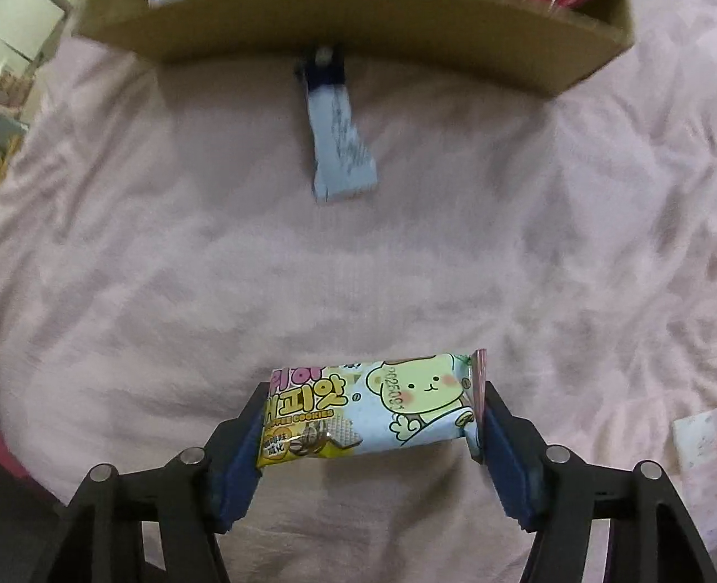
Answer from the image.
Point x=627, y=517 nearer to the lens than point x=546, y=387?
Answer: Yes
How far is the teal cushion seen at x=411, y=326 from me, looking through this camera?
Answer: Not in frame
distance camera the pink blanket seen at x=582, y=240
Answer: 130 mm
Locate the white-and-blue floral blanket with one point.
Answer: White-and-blue floral blanket not visible
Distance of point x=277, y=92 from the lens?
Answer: 165 mm
